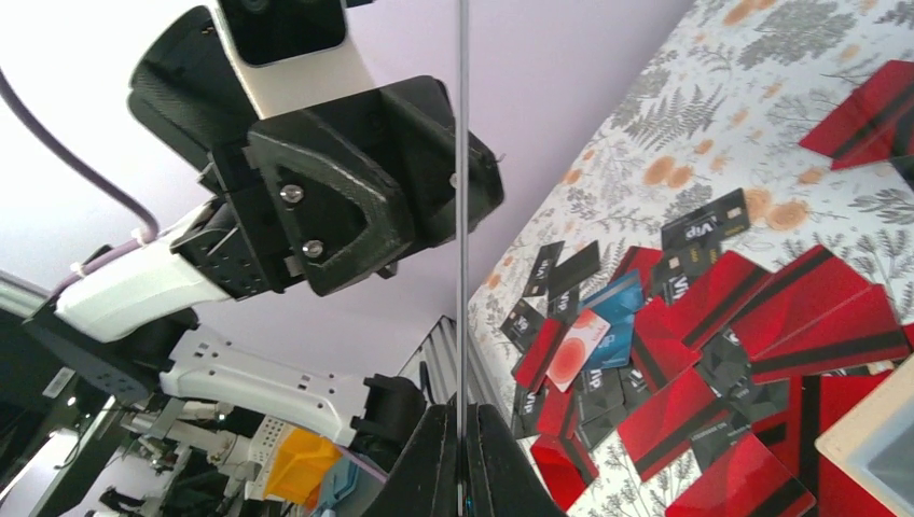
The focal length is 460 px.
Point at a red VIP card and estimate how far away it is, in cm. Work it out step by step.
Pixel: (683, 406)
Opposite edges: (630, 455), (709, 389)
Span in the image = √((709 - 630)² + (455 - 389)²) = 103 px
Real span ≈ 8.2 cm
Depth = focal length · real span / span in the image = 460 · 8.2 / 103 = 36.6 cm
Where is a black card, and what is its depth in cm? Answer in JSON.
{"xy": [546, 257], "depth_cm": 64.6}
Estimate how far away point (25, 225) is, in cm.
64.5
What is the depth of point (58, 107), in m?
0.592
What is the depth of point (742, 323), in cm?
35.3
